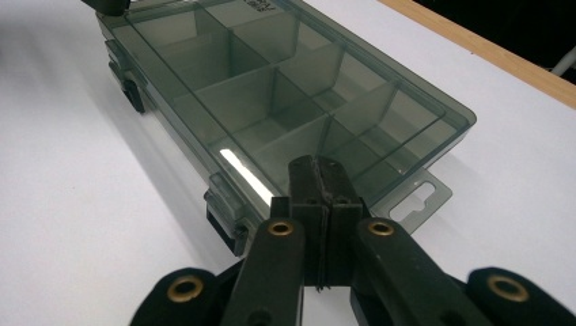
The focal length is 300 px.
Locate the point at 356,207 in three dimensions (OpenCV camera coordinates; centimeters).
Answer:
(1.8, 1.2, 7.7)

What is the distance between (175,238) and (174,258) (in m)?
0.010

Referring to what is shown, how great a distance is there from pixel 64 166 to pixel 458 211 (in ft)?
0.762

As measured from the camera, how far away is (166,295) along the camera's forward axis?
0.054 metres

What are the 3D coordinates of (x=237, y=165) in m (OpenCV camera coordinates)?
(-0.021, 0.001, 0.124)

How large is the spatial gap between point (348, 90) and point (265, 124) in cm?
7.3

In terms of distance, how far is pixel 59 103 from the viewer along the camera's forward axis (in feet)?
0.636

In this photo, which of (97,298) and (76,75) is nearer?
(97,298)

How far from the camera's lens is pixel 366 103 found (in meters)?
0.174

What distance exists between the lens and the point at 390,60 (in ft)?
0.627

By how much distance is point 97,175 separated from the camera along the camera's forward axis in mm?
164

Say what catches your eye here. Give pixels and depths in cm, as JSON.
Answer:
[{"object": "box", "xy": [272, 87], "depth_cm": 18.3}, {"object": "latch", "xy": [227, 220], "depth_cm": 12.4}]

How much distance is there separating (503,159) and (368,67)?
0.120 m

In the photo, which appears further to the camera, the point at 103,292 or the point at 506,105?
the point at 506,105

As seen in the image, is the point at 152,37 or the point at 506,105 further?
the point at 506,105

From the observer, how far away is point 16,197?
0.151 meters

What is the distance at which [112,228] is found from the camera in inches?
5.78

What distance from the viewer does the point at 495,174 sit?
0.202 meters
